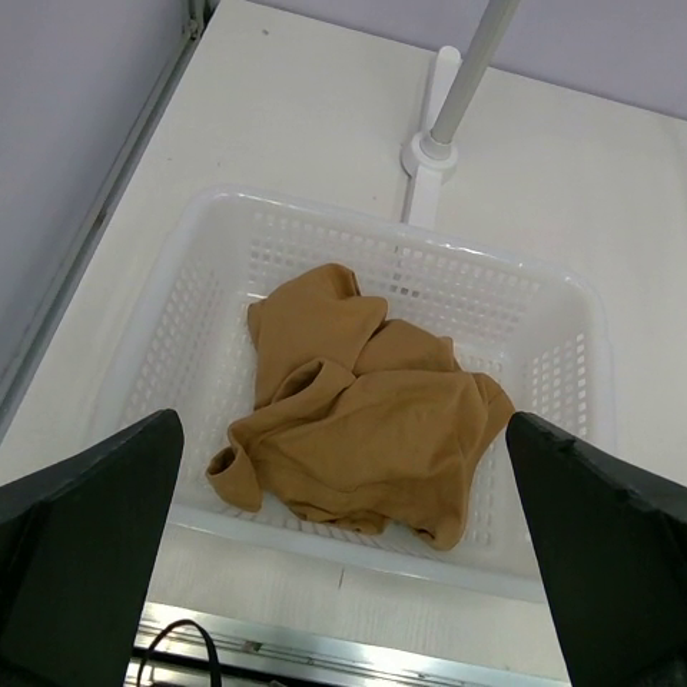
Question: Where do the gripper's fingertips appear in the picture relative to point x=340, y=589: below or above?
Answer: Above.

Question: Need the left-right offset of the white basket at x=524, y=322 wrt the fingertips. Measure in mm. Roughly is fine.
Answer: right 150

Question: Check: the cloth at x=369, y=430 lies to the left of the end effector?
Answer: No.

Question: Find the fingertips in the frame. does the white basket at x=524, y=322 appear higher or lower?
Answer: Higher.

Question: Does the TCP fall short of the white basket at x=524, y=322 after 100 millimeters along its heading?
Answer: Yes.

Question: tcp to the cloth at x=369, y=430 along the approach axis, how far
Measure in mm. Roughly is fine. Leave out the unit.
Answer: 138

